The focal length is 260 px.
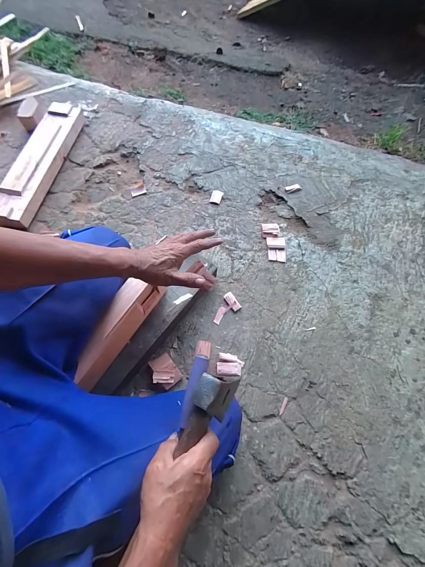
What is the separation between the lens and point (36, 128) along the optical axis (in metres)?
0.913

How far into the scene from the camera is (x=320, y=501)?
1.738ft

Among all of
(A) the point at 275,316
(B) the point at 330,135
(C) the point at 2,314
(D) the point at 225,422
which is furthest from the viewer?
(B) the point at 330,135

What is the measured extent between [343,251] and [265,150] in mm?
458

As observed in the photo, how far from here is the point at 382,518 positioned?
0.519m

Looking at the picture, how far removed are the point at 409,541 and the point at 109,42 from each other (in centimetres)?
217.1

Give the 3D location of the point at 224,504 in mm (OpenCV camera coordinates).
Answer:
(24, 442, 527)

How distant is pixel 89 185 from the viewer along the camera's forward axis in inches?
34.88

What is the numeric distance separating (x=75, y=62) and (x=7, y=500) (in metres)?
1.775

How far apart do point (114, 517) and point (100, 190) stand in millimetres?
862

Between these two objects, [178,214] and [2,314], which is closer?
[2,314]

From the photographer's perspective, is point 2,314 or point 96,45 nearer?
point 2,314

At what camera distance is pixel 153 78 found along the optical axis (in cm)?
128.1

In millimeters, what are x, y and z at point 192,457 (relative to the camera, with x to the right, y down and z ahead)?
(-25, 223, 337)

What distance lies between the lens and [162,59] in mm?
1317

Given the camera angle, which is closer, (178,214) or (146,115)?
(178,214)

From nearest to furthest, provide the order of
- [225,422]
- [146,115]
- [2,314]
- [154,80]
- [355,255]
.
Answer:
[2,314] → [225,422] → [355,255] → [146,115] → [154,80]

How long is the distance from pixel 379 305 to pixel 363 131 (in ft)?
2.871

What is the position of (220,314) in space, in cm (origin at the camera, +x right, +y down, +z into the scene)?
(2.2, 8.0, 69.3)

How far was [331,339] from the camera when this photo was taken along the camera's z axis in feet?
2.185

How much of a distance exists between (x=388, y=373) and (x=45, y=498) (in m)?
0.696

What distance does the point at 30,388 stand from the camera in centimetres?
37.6

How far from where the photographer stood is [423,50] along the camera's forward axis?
59.69 inches
